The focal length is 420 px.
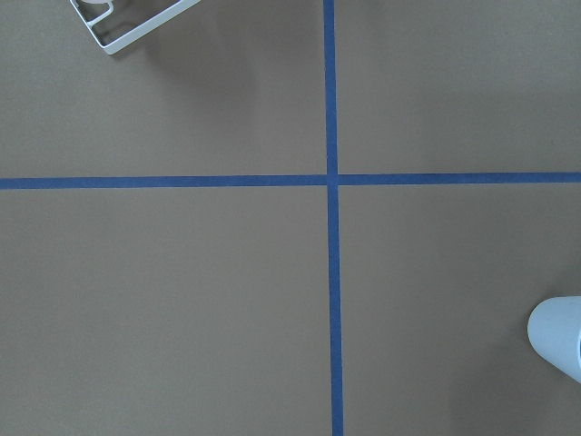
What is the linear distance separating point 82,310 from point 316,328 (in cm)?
20.9

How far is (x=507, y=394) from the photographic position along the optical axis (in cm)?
37.6

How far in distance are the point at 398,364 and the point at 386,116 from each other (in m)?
0.224

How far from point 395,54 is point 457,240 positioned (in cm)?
18.1

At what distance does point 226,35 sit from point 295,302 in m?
0.253

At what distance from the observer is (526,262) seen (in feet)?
1.255

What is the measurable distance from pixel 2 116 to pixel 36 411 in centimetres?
26.6

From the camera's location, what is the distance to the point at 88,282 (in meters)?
0.377

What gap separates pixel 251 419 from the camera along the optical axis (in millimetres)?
371

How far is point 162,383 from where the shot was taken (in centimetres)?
37.2

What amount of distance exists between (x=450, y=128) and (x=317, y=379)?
257mm

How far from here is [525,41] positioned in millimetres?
394

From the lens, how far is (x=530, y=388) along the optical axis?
14.82 inches

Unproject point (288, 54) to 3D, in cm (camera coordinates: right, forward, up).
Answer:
(-0.3, 39.1, 15.3)

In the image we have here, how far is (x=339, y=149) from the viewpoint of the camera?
1.267 ft

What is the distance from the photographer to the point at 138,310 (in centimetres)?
37.6

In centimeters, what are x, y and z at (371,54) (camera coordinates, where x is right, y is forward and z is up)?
(7.5, 39.1, 15.3)

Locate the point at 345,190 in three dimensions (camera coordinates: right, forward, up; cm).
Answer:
(5.0, 38.4, 2.8)
